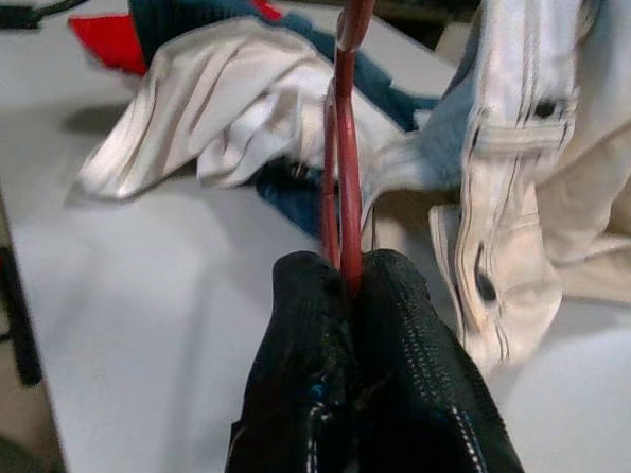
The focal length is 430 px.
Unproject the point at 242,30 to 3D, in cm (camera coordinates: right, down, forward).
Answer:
(-5.6, -15.7, 32.3)

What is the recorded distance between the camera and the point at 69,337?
0.724ft

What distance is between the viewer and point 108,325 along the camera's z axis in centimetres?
23.1

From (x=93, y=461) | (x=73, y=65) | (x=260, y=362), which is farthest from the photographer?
(x=73, y=65)

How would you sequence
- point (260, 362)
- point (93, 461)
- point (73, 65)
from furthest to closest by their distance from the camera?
point (73, 65), point (93, 461), point (260, 362)

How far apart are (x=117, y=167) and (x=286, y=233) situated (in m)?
0.13

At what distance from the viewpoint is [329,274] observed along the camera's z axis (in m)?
0.08

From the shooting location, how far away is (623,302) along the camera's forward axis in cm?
34.6

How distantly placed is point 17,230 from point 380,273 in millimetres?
263

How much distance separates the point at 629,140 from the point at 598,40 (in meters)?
0.06

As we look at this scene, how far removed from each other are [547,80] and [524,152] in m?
0.03

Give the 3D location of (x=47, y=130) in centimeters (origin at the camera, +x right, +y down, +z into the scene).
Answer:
(-21.4, -8.4, 33.9)

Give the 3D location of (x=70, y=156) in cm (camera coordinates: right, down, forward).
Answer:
(-18.6, -6.1, 32.4)

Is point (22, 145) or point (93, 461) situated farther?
point (22, 145)

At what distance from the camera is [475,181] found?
0.642 feet

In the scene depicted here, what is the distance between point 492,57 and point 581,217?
137mm

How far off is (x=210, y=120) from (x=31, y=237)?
0.448 feet

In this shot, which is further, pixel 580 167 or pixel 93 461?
pixel 580 167

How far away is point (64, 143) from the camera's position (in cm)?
33.2

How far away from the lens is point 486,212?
0.660 ft

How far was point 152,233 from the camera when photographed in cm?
28.7

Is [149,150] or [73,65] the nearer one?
[149,150]

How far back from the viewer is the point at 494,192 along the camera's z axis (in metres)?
0.20
